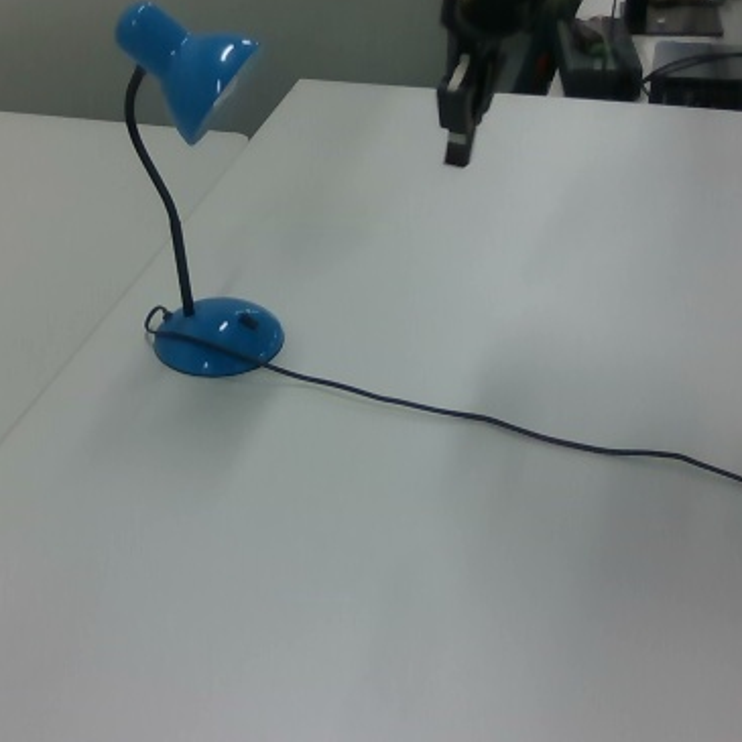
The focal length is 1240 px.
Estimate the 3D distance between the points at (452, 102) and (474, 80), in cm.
3.0
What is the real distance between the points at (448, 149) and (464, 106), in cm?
7.0
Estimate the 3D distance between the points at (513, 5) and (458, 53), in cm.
6.0
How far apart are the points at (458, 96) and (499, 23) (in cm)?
6.8
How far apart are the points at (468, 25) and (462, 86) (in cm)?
5.1
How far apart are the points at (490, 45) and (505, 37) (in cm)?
3.6
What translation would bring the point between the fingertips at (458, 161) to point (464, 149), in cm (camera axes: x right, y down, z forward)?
0.2, -0.7, -1.9
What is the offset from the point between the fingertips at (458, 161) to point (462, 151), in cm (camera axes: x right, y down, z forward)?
-0.1, -0.5, -2.3
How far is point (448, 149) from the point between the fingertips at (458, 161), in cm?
2.4
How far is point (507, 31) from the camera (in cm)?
106.4
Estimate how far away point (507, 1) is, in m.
1.048
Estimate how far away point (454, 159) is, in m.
1.153
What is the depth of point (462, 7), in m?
1.059
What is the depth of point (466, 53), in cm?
107.7
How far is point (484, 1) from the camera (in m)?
1.048
